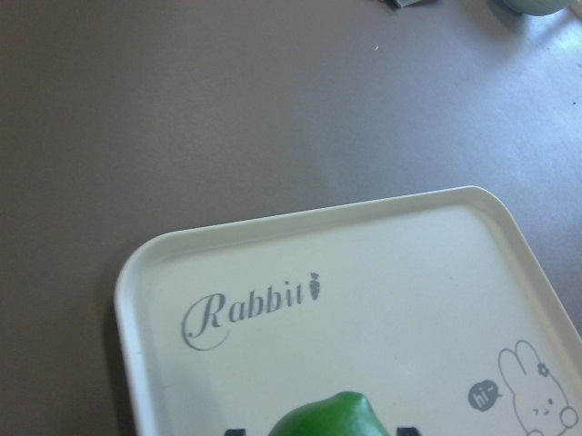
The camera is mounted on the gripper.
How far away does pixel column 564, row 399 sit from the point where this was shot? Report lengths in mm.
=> 295 mm
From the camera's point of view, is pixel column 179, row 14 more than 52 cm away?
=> nope
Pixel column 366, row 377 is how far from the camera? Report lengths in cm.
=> 24.3 cm
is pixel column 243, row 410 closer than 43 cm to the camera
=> yep
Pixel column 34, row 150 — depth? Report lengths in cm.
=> 22.7 cm
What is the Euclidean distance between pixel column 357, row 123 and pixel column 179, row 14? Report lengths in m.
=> 0.160 m
